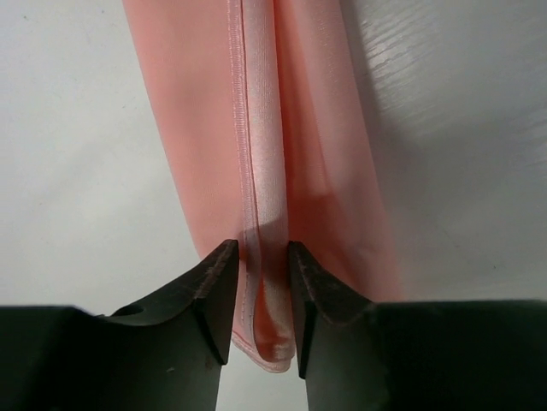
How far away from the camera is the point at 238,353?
22.4 cm

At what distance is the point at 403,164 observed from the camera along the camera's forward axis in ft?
0.437

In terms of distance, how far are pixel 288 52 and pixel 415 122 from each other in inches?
2.15

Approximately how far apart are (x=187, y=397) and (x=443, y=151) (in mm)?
116

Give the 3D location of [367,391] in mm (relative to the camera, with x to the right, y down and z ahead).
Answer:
(10, 20, 36)

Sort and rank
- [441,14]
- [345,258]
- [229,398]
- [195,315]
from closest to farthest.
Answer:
[195,315]
[441,14]
[345,258]
[229,398]

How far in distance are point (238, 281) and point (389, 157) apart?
0.080 metres

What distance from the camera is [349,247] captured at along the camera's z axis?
143 mm

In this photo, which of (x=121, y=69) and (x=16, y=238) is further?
(x=16, y=238)

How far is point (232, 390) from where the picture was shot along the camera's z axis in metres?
0.244

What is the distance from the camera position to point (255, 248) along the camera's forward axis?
0.142 m

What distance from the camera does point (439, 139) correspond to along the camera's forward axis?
12.4cm

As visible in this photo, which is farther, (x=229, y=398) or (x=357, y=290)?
(x=229, y=398)

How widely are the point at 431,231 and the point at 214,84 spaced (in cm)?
11.2

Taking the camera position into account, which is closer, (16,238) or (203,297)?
(203,297)

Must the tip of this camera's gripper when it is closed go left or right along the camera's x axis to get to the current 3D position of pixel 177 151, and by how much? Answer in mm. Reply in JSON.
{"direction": "left", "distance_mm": 46}

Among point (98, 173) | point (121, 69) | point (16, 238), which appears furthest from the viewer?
point (16, 238)

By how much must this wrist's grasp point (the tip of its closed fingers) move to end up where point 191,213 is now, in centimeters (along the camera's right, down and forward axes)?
(-4.2, -1.4, 3.8)

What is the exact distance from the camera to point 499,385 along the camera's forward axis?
1.15 inches

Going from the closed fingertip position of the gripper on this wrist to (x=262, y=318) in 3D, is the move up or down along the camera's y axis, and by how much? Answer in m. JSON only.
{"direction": "down", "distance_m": 0.032}

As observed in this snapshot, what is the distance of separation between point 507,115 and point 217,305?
0.114 meters

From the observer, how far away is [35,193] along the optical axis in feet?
0.847

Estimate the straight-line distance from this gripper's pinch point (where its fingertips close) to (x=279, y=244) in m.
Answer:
0.012

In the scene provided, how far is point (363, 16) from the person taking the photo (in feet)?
0.390

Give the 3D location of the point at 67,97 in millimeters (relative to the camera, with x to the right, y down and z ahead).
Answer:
(-126, -69, 201)

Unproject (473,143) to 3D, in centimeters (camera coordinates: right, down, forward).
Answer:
(7.1, -2.4, 12.0)

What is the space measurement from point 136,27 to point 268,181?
0.335 ft
